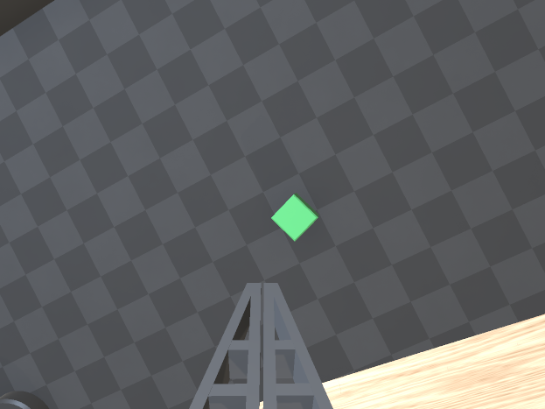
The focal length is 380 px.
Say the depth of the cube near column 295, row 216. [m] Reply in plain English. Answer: That's 0.37m.
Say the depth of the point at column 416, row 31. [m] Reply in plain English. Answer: That's 0.37m.
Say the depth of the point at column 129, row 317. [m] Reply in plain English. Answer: That's 0.44m.
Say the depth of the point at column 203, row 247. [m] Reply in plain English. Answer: That's 0.42m.
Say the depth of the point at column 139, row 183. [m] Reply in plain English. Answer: That's 0.42m.
